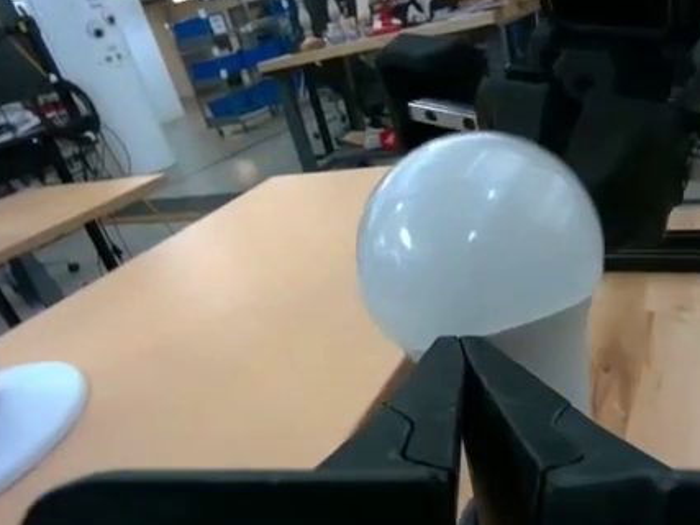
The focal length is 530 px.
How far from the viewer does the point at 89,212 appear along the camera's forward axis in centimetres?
145.8

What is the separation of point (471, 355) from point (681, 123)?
11.5 centimetres

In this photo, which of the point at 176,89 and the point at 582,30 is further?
the point at 176,89

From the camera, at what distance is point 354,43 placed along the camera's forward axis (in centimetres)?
242.3

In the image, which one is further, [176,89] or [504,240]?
[176,89]

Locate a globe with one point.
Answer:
(450, 332)

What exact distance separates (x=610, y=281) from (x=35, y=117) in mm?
2392

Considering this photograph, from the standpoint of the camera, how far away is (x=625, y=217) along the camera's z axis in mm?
174

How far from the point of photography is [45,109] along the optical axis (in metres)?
2.272

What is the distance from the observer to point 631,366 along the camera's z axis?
1.490 feet

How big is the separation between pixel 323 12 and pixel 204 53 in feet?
10.876

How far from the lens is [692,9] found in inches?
6.13

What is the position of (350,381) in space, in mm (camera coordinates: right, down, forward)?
(1, 124, 556)

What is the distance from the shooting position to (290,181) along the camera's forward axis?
1.370 meters

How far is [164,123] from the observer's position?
560.8 centimetres

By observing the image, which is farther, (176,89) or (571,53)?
(176,89)

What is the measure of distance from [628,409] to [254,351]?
16.78 inches

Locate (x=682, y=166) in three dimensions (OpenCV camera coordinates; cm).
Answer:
(10.8, -3.1, 16.0)
